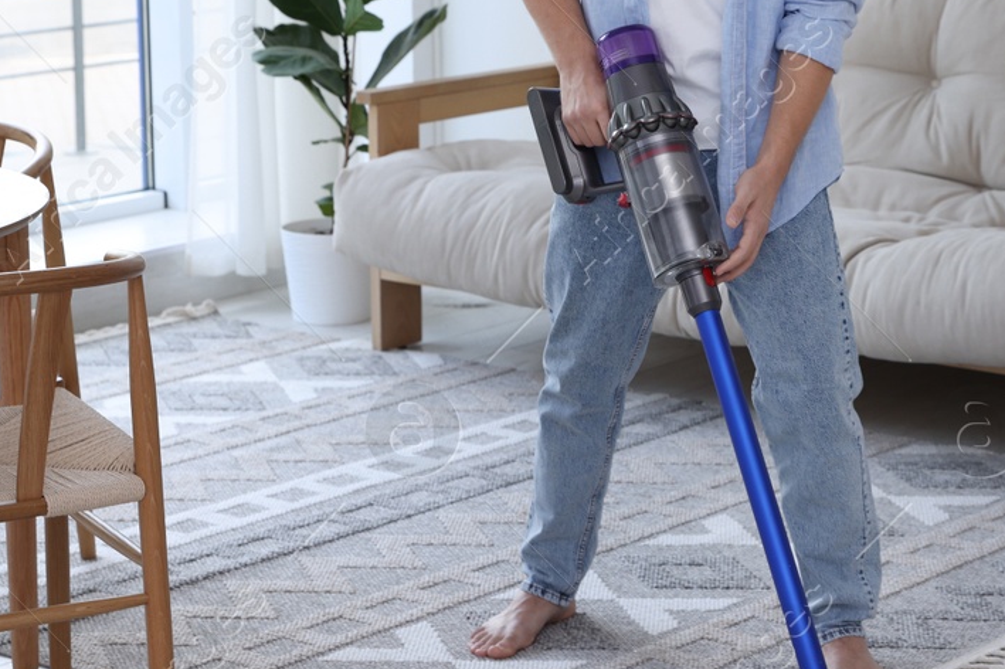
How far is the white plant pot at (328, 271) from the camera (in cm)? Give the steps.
Edge pixels: (324, 216), (324, 325)
Actual size ≈ 23.6 cm
Size in pixels = 325 − 216 = 109 px
Focal length ≈ 2250 px
Depth = focal length × actual size / size in pixels = 2250 × 23.6 / 109 = 487.2 cm
